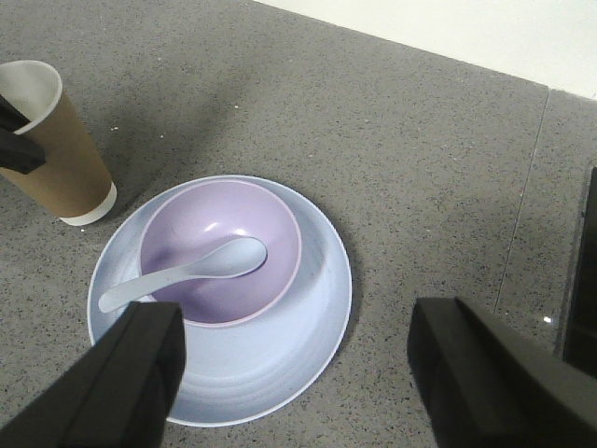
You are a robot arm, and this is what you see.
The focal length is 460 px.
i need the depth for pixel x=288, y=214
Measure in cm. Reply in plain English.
Pixel x=288, y=214 is at a depth of 39.1 cm.
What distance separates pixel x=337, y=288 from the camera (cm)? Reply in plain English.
Pixel x=337, y=288 is at a depth of 40.0 cm.
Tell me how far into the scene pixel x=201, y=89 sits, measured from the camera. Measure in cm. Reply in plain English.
The distance between the lens and pixel x=201, y=89 is 55.4 cm.
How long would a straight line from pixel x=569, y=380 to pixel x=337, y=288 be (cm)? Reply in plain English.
Measured point to point, pixel x=569, y=380 and pixel x=337, y=288 are 32.3 cm apart.
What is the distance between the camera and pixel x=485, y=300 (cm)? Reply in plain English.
Pixel x=485, y=300 is at a depth of 41.8 cm.
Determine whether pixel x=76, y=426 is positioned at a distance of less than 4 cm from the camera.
No.
